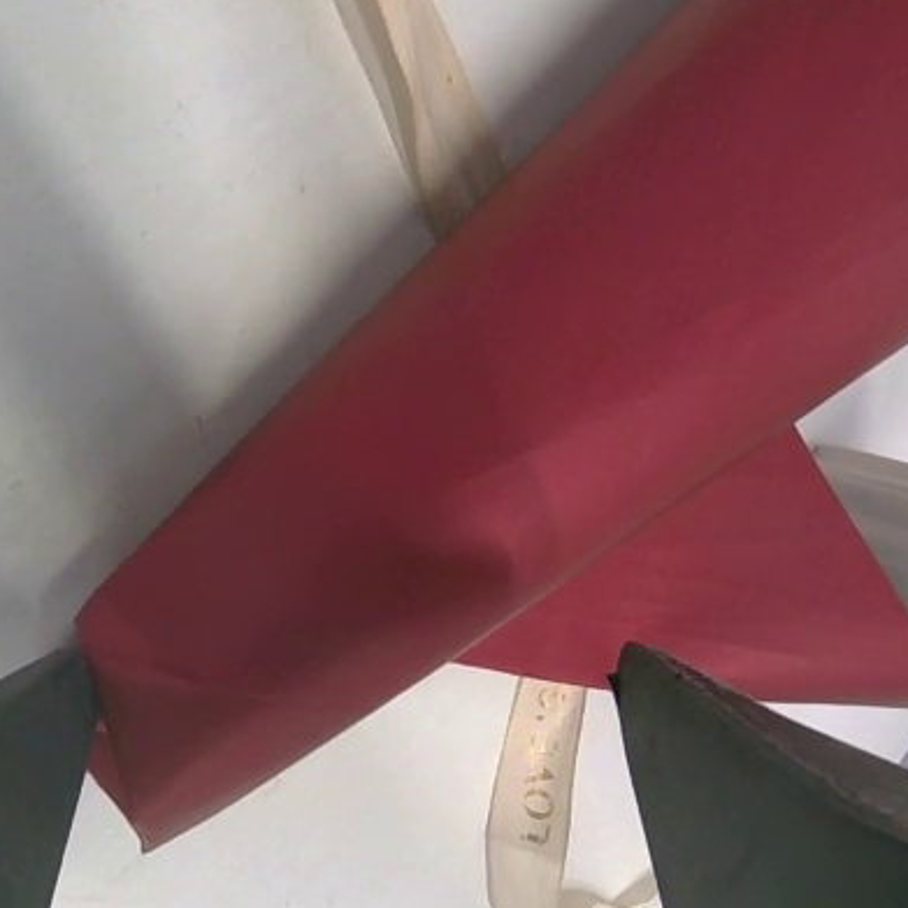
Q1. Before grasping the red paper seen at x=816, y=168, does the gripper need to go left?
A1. nope

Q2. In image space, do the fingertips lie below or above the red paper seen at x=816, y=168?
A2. below

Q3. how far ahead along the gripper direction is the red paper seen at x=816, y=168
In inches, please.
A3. ~3.0 inches

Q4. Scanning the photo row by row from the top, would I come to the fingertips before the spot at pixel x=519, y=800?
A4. yep

